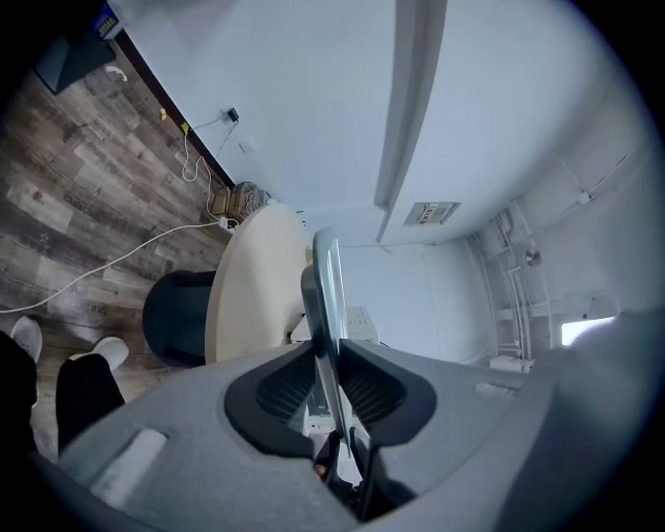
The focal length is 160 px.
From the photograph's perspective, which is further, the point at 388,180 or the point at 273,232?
the point at 388,180

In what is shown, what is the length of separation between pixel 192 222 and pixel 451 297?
2.92m

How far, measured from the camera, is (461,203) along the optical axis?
4.270ft

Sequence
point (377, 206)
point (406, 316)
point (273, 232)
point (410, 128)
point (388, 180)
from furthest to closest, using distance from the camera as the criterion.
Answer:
point (406, 316) → point (377, 206) → point (388, 180) → point (410, 128) → point (273, 232)

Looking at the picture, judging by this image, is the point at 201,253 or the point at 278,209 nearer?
the point at 278,209

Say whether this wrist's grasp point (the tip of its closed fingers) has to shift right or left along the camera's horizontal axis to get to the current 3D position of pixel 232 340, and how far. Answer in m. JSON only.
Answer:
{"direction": "left", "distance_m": 0.168}

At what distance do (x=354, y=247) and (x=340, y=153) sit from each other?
1.34 meters

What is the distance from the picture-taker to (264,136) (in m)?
0.82

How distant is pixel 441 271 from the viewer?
1.99 metres

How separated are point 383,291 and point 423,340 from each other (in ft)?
2.77

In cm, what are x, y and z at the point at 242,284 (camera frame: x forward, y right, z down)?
(27.8, -16.3, 3.9)

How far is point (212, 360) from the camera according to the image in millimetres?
178

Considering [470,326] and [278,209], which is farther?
[470,326]

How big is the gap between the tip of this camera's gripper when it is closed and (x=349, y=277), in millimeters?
1978

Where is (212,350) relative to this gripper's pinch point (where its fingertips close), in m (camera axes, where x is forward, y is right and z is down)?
(0.072, -0.177, 0.074)

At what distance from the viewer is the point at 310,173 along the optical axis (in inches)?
45.93

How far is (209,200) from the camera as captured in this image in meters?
0.97

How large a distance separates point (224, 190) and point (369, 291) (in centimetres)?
190.2

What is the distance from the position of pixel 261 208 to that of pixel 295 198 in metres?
1.17

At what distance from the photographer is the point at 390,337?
1.80 metres

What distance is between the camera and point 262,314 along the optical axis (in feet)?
1.11

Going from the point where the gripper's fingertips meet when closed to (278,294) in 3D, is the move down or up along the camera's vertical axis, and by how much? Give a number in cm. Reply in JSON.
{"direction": "down", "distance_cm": 3.7}

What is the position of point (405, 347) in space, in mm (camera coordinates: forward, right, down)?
(1739, 985, 1069)

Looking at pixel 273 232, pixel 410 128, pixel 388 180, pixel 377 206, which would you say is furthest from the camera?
pixel 377 206

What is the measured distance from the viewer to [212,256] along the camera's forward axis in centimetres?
100.5

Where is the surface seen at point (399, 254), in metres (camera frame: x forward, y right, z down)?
(2.117, 1.013, -0.137)

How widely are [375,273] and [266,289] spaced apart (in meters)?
1.86
